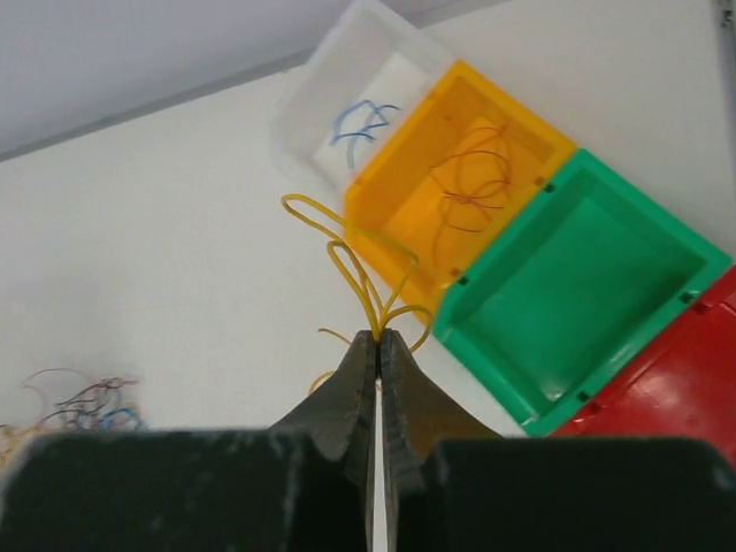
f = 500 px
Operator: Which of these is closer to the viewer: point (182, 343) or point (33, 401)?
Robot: Point (182, 343).
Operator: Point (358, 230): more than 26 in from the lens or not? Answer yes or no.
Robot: No.
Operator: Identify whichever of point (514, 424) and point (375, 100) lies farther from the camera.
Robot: Point (375, 100).
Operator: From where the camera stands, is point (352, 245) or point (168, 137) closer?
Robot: Point (352, 245).
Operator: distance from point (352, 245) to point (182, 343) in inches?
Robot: 11 in.
